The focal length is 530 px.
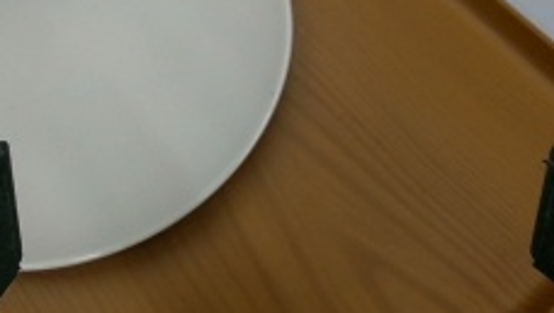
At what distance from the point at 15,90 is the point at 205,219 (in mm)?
102

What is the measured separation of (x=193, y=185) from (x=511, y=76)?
146 millimetres

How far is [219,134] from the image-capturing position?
0.703 ft

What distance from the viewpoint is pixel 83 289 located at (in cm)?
19.4

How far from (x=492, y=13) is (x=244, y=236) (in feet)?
0.492

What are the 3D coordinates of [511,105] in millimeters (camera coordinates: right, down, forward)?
(98, -22, 232)

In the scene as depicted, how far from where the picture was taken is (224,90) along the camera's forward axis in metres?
0.223

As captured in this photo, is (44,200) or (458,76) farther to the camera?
(458,76)

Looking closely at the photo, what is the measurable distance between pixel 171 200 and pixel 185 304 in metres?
0.039

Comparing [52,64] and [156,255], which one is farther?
[52,64]

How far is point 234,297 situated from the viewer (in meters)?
0.197

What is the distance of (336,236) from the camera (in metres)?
0.207

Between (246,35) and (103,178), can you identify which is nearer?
(103,178)

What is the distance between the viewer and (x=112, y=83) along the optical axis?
8.82 inches

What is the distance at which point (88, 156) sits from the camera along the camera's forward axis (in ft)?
0.695

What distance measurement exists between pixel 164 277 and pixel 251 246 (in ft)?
0.115

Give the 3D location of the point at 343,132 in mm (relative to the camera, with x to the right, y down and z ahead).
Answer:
(27, -10, 223)

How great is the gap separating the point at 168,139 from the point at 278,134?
45 mm

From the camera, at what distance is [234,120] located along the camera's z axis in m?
0.216

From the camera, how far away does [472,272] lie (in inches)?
8.12

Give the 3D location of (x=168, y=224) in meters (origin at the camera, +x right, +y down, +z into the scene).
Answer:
(-0.040, 0.025, 0.194)
